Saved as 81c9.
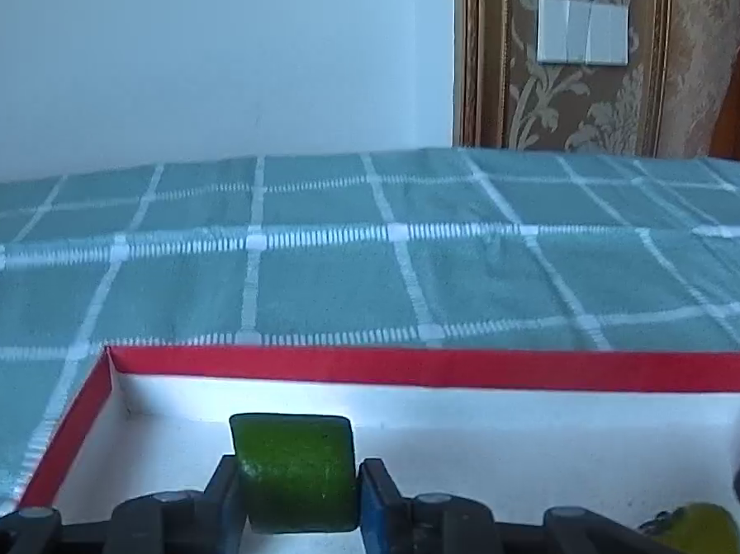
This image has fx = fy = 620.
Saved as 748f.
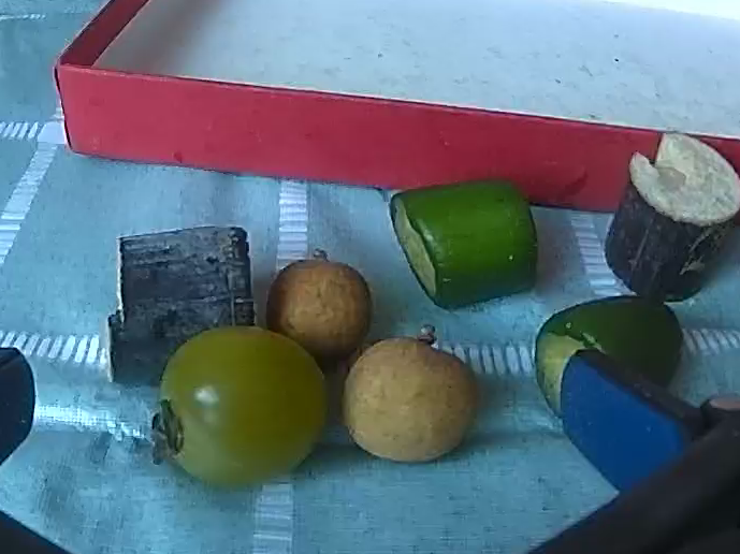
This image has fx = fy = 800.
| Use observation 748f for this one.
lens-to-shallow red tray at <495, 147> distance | 9.1 inches |
